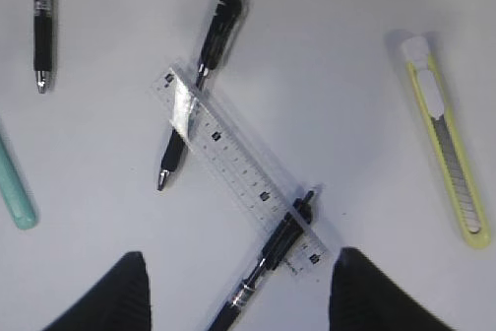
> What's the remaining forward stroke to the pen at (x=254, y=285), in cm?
Approx. 15.5 cm
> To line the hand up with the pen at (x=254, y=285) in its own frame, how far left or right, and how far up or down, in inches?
0.6 in to the right, then 5.1 in down
